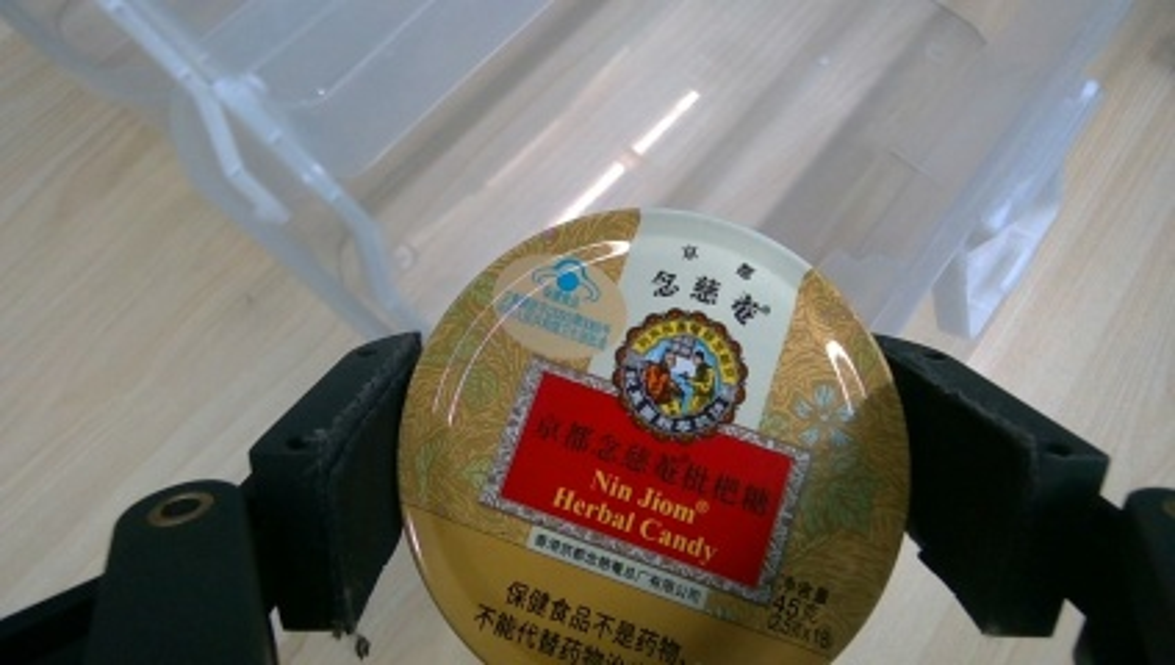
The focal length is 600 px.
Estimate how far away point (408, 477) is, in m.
0.08
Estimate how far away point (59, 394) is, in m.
0.23
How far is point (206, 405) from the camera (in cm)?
23.3
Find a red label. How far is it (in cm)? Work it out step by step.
Position in the image: (683, 500)
Opposite edges: (521, 431), (774, 520)
Span in the image = sqrt((774 - 521)^2 + (520 - 431)^2) = 268 px
Real span: about 3.5 cm
Depth = focal length * real span / span in the image = 600 * 3.5 / 268 = 7.8 cm
